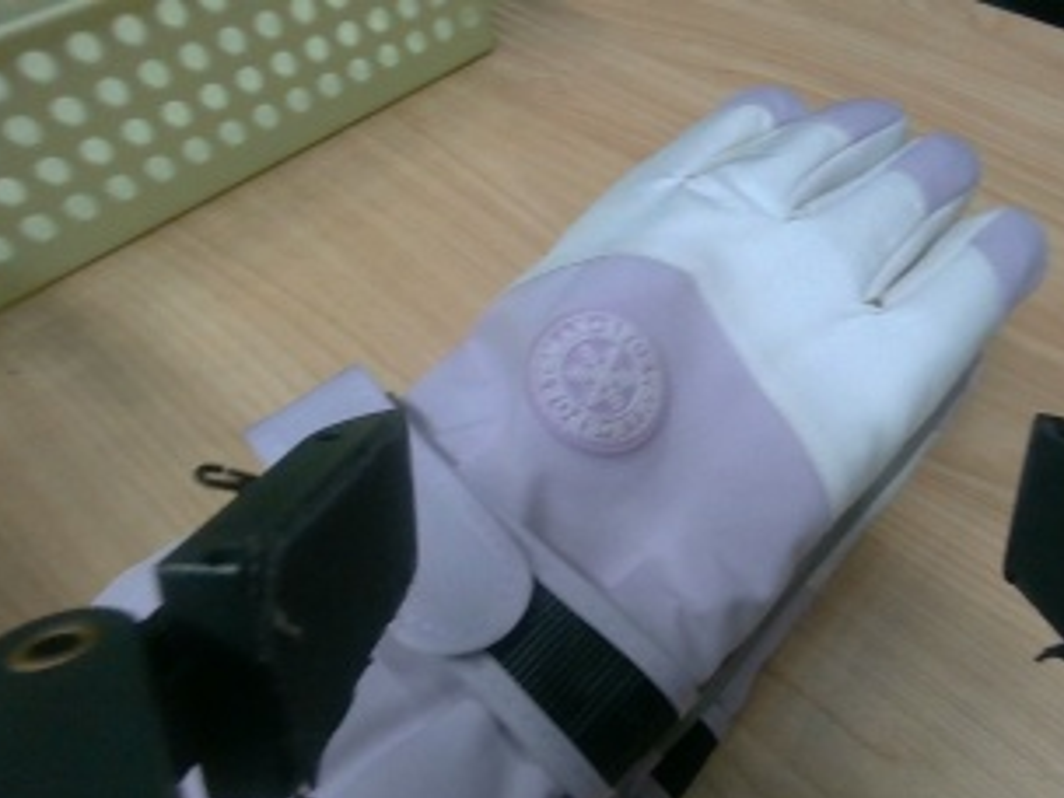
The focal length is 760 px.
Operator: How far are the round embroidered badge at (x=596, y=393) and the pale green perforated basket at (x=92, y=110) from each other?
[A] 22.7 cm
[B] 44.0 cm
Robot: A
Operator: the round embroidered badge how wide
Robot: 2.7 cm
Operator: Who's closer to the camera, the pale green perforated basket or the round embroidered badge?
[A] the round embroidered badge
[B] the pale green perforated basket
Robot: A
